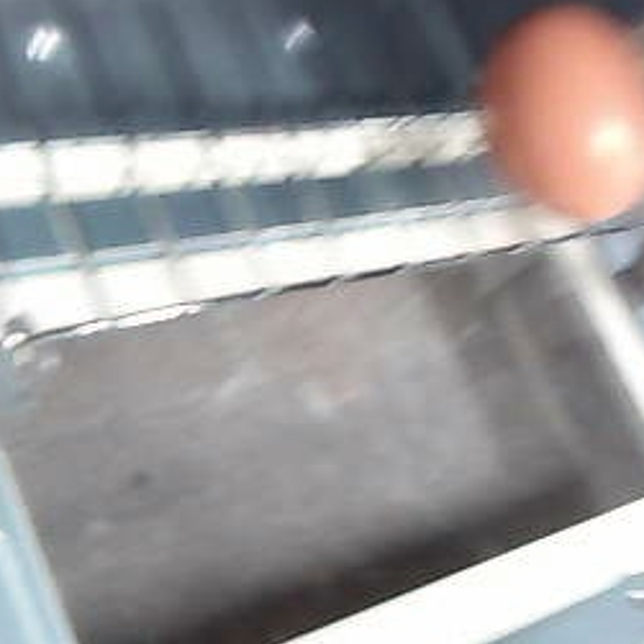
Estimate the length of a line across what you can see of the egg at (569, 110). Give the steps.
Actual size ≈ 6.3 cm
Edge pixels: (546, 8), (595, 221)
Size in pixels = sqrt((595 - 546)^2 + (221 - 8)^2) = 219 px
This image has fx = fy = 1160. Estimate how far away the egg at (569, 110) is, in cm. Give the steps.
Distance from the camera = focal length * actual size / size in pixels = 1160 * 6.3 / 219 = 33.4 cm
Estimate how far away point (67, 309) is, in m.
0.28
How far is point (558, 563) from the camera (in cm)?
33.3
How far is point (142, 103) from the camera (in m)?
0.35
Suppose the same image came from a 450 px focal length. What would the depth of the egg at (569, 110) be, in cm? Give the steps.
Distance from the camera = focal length * actual size / size in pixels = 450 * 6.3 / 219 = 12.9 cm
